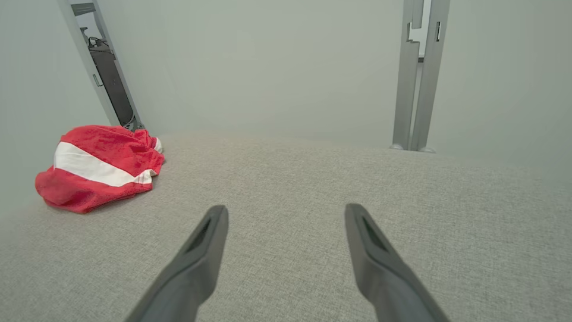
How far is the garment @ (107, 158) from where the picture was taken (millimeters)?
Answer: Approx. 406 millimeters.
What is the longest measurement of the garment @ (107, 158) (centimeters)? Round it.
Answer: Approx. 19 centimeters.
